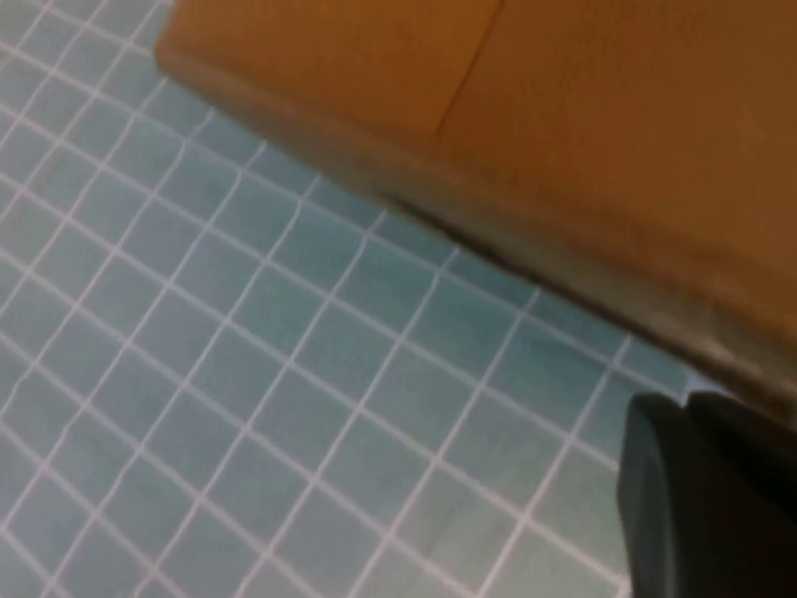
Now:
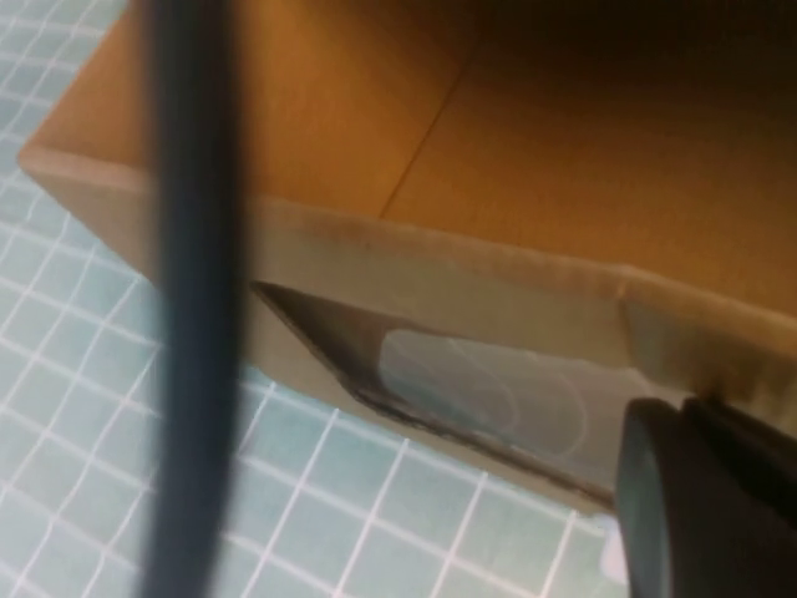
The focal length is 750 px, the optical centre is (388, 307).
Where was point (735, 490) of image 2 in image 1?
on the gripper
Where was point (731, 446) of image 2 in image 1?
on the gripper
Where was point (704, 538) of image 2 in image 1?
on the gripper
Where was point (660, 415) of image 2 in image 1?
on the gripper
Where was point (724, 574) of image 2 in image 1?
on the gripper
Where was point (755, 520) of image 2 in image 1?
on the gripper
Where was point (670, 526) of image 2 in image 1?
on the gripper
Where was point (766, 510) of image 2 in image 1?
on the gripper
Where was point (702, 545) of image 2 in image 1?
on the gripper
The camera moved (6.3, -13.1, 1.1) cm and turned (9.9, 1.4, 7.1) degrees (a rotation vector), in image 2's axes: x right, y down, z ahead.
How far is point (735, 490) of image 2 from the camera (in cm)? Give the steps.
In image 1: it moves with the camera, so can't triangulate
Depth by eye ≈ 8.2 cm
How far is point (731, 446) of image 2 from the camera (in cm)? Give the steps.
In image 1: it moves with the camera, so can't triangulate
Depth by eye ≈ 9.5 cm
